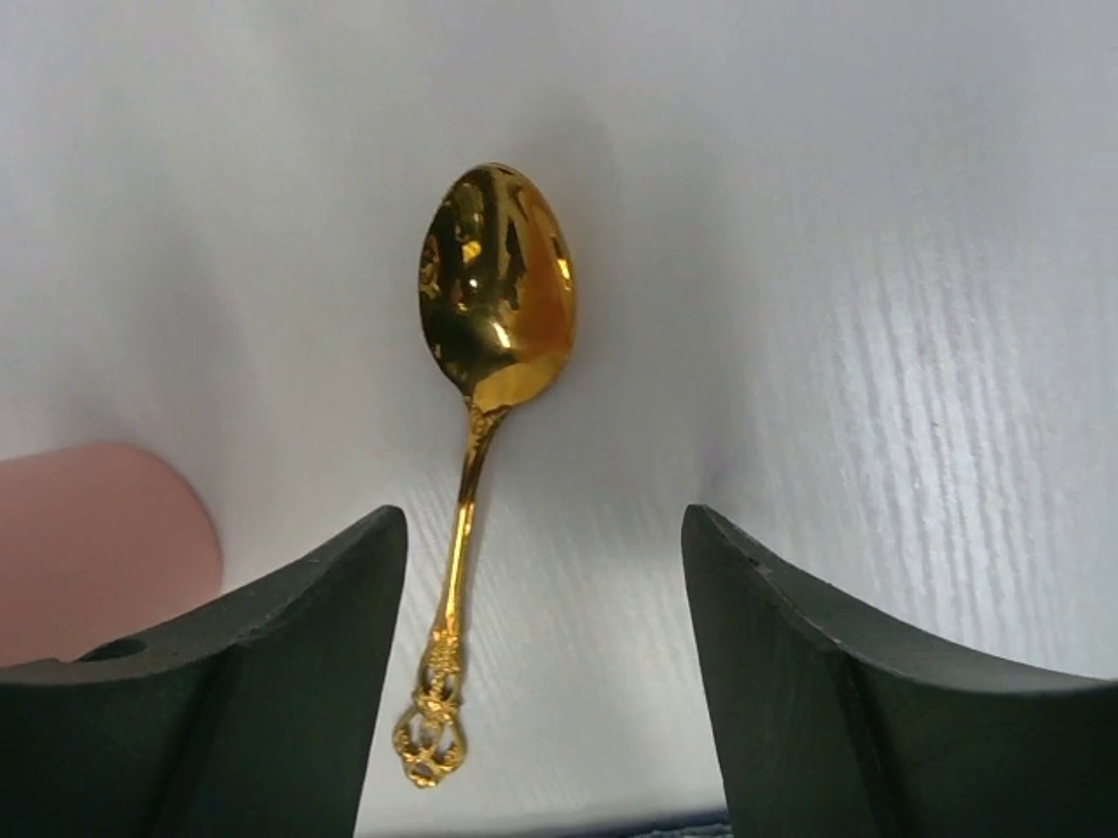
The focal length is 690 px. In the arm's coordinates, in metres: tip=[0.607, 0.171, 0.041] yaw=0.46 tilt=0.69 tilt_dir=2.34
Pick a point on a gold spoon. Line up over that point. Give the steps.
Gold spoon: pixel (495, 262)
Going straight down, the gripper lands at: (556, 499)
Offset right in the picture ≈ -0.008 m
Offset up in the picture ≈ 0.054 m
Picture right, in the arm's axes = (cos(yaw), sin(yaw)) = (cos(0.46), sin(0.46)) = (0.896, 0.444)
Picture up, in the arm's axes = (-sin(yaw), cos(yaw)) = (-0.444, 0.896)
Move = offset right * picture right + offset up * picture up = -0.008 * (0.896, 0.444) + 0.054 * (-0.444, 0.896) = (-0.031, 0.045) m
Target = tip + move = (0.607, 0.171) + (-0.031, 0.045) = (0.576, 0.216) m
Distance to move = sqrt((-0.031)^2 + 0.045^2) = 0.055 m
Lined up before the move (within 0.02 m)? 0.055 >= 0.02, so no
